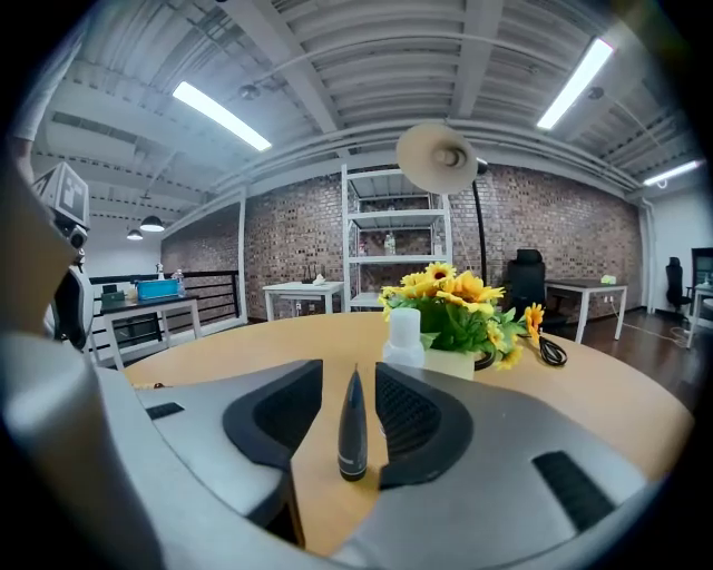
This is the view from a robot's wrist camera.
What depth does the camera see the white bottle @ <403, 335> at, in centimeters? Just the number.
14
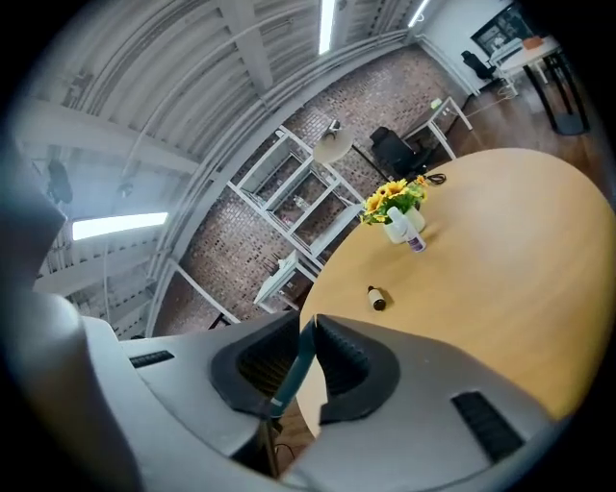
What depth does the camera see the point at <214, 129> at, in centimeters? Just the number.
175
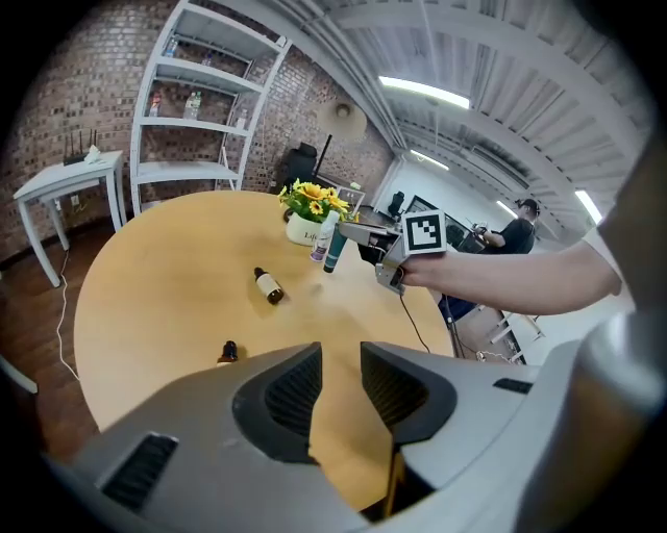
What depth does the camera see the teal bottle @ <331, 250> at, in centimeters? Just the number.
35
